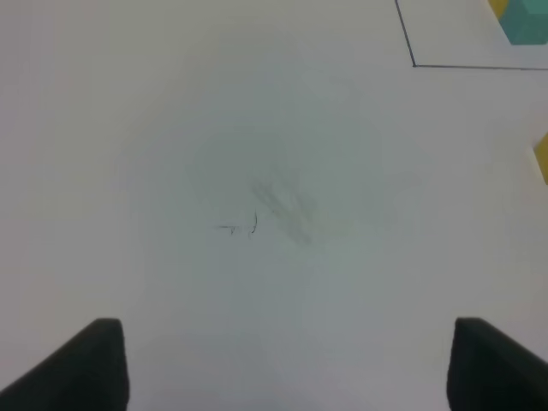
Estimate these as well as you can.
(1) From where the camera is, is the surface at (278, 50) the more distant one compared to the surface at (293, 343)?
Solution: Yep.
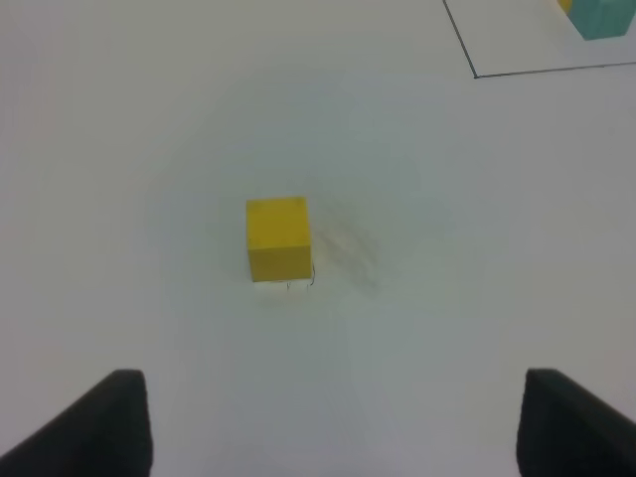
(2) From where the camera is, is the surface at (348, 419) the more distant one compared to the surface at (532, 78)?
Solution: Nope.
